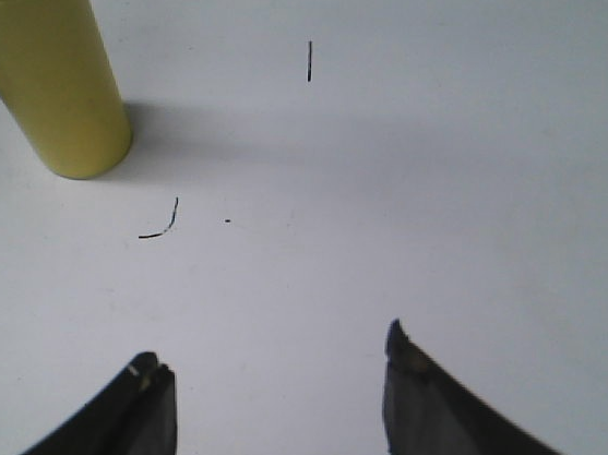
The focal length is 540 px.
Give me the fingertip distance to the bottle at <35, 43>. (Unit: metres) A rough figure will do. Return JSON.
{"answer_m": 0.21}
